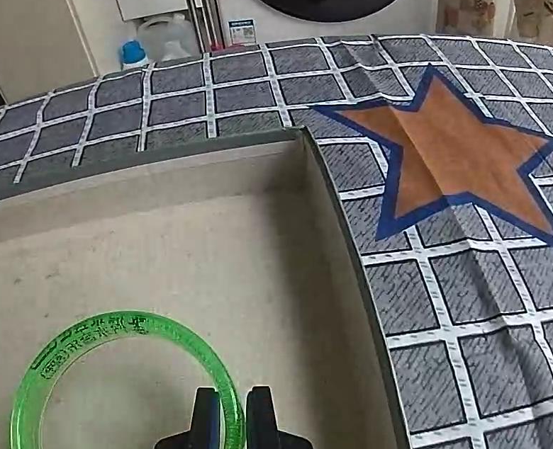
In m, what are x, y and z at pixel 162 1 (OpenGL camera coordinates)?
(-0.288, 0.624, -1.057)

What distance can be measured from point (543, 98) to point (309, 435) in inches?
11.09

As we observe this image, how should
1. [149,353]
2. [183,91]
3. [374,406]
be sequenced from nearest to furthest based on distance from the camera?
[374,406] → [149,353] → [183,91]

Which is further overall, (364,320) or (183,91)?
(183,91)

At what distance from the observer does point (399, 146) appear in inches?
9.06

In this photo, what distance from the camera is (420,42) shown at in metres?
0.30

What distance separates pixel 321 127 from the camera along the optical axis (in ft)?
0.81

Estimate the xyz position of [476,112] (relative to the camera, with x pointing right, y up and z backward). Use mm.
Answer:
(127, 74, -251)

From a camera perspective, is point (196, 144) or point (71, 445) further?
point (196, 144)

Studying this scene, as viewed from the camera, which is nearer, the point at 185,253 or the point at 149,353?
the point at 149,353

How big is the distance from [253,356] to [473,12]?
1.29 meters

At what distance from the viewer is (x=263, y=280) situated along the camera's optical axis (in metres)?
0.18

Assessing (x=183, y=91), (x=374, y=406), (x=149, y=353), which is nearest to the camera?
(x=374, y=406)

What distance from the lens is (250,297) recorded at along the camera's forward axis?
171mm

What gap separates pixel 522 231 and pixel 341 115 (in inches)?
4.75

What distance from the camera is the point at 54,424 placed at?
0.13m

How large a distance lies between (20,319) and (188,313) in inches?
3.19

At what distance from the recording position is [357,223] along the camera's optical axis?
0.646 feet

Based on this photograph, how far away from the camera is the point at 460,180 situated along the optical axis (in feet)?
0.69

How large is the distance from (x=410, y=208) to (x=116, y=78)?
234 millimetres

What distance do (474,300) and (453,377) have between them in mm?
36

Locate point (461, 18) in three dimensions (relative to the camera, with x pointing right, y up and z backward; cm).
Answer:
(54.8, 61.9, -110.2)

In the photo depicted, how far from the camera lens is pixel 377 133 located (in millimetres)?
238
